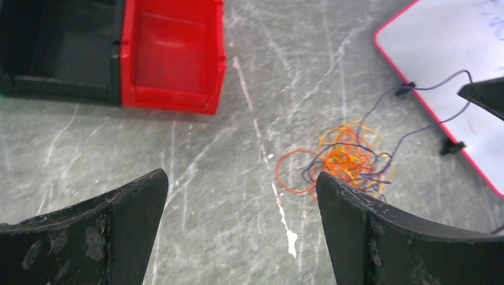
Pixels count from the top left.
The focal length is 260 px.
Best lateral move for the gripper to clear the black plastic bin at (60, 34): right.
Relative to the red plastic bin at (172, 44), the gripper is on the right.
